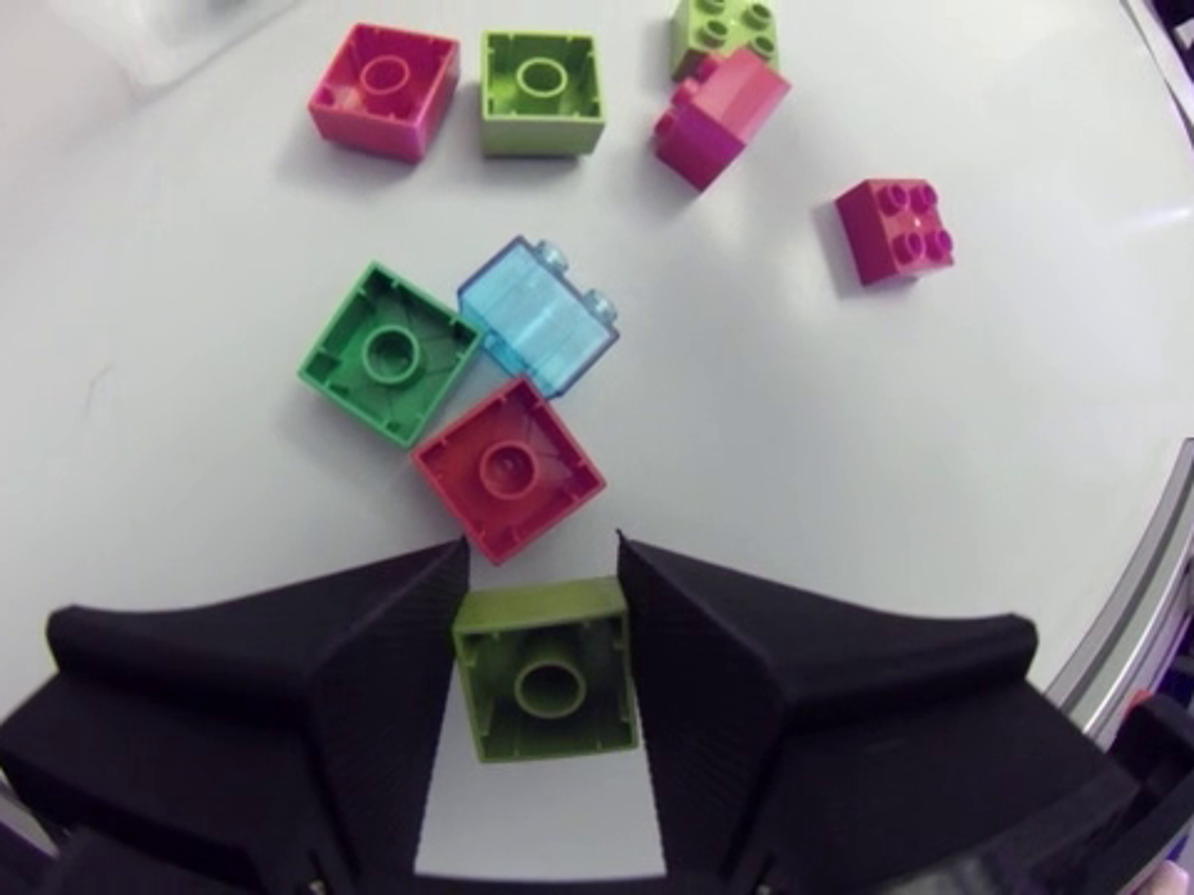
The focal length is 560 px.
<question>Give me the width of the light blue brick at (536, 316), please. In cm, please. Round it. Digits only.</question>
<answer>3</answer>
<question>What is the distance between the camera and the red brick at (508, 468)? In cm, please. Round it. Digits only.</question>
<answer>13</answer>
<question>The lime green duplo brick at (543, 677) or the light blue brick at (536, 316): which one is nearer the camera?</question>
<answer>lime green duplo brick</answer>
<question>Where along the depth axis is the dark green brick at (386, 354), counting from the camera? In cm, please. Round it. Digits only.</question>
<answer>13</answer>
